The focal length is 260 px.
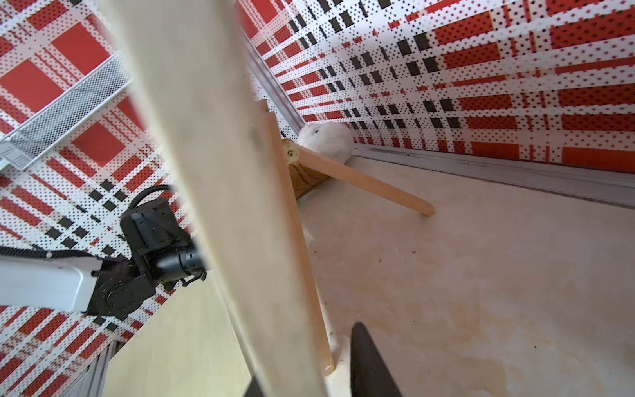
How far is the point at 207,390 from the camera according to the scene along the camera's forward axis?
38.7 centimetres

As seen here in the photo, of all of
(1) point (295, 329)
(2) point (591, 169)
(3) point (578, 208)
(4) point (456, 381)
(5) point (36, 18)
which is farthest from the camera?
(5) point (36, 18)

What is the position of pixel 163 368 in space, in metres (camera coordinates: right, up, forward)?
(-0.279, -0.287, 0.478)

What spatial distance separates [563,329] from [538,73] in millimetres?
244

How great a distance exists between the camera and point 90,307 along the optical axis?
14.26 inches

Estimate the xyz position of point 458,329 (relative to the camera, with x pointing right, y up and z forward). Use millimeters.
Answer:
(139, -121, 263)

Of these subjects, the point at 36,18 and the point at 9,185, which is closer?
the point at 36,18

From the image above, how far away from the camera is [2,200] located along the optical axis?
517 mm

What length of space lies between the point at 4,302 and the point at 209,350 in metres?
0.266

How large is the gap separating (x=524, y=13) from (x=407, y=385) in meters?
0.358

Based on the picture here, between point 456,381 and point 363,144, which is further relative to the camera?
point 363,144

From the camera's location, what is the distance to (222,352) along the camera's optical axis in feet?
1.381

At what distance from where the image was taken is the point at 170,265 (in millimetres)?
411

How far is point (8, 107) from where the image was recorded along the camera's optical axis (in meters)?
0.489

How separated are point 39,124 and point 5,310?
39.2 centimetres

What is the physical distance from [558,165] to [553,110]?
76mm

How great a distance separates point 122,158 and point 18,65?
0.219 meters

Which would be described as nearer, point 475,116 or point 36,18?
point 475,116

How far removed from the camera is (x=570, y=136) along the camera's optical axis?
1.038 feet

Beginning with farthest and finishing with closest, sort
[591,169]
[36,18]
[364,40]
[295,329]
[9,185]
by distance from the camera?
1. [9,185]
2. [36,18]
3. [364,40]
4. [591,169]
5. [295,329]

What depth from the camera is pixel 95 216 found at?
0.601m

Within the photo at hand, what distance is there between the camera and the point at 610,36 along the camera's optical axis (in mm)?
230

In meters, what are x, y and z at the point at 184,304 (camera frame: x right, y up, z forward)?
(-0.296, -0.219, 0.585)
